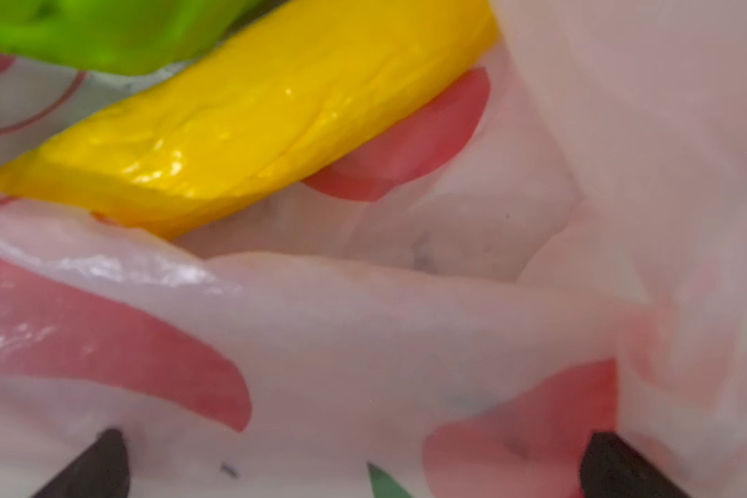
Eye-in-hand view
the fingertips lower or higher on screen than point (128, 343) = lower
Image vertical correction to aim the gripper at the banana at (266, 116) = up
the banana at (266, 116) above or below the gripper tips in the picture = above
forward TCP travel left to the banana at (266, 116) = 1.8 centimeters
